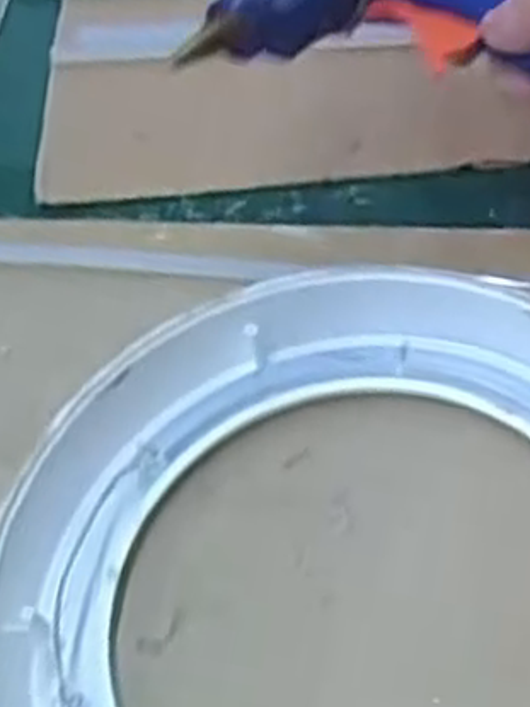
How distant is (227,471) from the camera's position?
40.4 cm

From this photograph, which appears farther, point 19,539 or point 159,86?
point 159,86

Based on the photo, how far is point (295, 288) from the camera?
40.5cm

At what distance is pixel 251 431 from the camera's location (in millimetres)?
408

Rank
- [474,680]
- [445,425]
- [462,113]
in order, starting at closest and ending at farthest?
[474,680] < [445,425] < [462,113]

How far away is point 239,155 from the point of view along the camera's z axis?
0.471 m

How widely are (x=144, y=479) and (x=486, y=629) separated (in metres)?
0.117

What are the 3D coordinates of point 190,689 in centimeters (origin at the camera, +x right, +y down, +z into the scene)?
(-2.2, 10.1, 37.3)

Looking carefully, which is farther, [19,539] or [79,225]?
[79,225]

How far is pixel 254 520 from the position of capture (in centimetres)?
39.7

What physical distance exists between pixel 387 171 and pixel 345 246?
0.038 meters

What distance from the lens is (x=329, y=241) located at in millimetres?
455

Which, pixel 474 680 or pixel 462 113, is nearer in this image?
pixel 474 680

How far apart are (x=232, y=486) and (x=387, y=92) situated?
0.525ft

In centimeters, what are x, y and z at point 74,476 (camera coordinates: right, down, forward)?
(-5.8, 3.8, 38.8)

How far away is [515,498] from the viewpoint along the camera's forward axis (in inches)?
15.22

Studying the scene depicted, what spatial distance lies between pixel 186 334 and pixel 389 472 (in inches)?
3.12

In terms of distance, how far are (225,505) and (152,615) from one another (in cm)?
4.2

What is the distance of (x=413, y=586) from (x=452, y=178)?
0.531 ft

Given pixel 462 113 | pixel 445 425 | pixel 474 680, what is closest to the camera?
pixel 474 680

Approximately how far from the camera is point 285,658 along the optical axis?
0.377 m

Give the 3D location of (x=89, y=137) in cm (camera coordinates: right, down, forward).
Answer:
(-6.7, -8.4, 49.1)

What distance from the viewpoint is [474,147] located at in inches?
18.12
